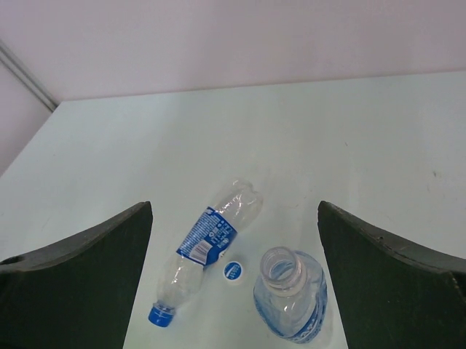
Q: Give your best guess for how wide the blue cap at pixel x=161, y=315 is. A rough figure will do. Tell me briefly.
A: Probably around 3 centimeters.
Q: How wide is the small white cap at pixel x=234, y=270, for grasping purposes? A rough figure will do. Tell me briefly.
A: About 3 centimeters.
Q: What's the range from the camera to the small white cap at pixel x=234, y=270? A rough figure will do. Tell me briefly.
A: Roughly 39 centimeters.
